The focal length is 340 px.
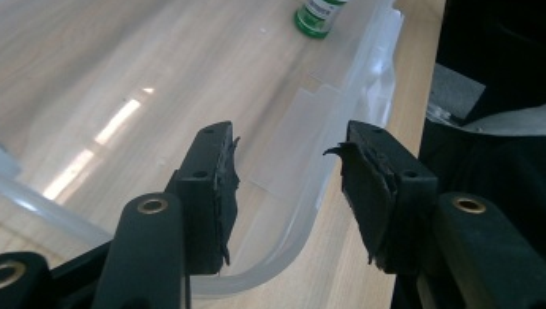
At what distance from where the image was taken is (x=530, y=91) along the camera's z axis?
413mm

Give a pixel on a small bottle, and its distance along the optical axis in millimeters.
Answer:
(325, 0), 296 millimeters

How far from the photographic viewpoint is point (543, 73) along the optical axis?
0.400m

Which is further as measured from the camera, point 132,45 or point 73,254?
point 132,45

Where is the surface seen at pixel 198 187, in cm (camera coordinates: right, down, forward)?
(-1.7, 0.8, 7.7)

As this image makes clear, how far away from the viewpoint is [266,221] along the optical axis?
219 millimetres

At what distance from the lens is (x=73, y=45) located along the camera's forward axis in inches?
9.37

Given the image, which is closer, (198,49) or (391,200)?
(391,200)

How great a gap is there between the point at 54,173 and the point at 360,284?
19.5 centimetres

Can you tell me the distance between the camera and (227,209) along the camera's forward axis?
0.281 ft

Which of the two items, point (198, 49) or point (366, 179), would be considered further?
point (198, 49)

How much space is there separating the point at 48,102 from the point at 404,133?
0.272 m

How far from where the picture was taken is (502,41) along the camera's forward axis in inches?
16.02

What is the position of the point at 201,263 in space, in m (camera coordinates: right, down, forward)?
(-0.017, 0.026, 0.081)

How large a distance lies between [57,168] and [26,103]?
0.050 meters

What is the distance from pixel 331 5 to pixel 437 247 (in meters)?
0.268

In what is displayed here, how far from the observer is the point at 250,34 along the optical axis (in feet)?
0.992

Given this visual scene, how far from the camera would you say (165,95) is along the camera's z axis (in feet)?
0.790
